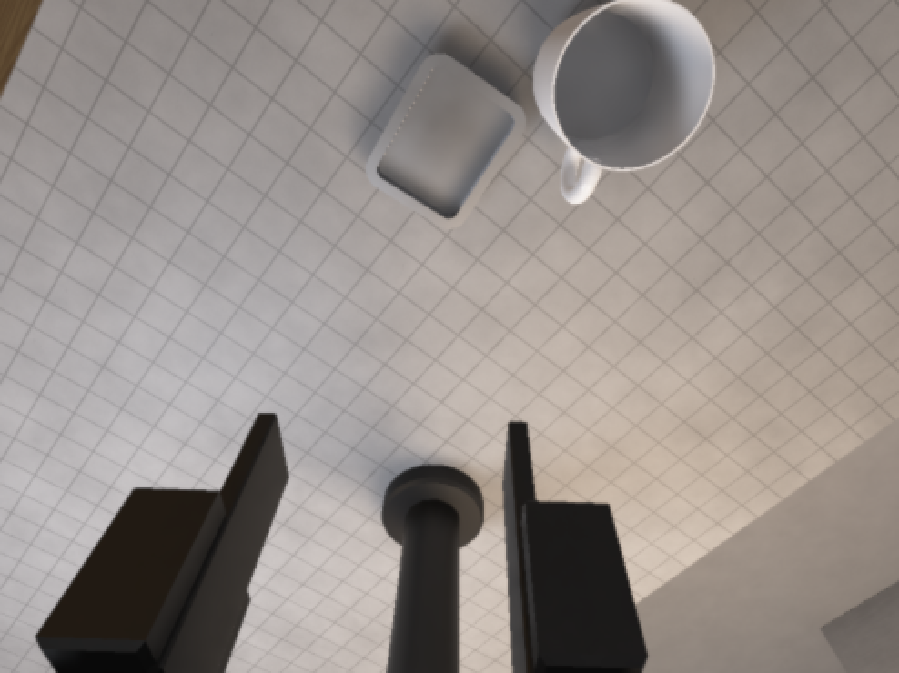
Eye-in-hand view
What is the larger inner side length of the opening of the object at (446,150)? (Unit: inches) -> 3.0 in
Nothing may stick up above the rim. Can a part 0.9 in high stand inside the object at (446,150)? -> no
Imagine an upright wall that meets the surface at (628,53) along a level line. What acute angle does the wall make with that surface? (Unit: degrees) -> 90 degrees
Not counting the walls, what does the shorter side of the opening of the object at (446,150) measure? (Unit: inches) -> 2.3 in
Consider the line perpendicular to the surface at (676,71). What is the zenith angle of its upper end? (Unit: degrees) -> 89 degrees
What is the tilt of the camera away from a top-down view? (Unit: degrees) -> 28 degrees
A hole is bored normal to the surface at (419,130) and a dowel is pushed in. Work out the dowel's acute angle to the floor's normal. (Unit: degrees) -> 0 degrees
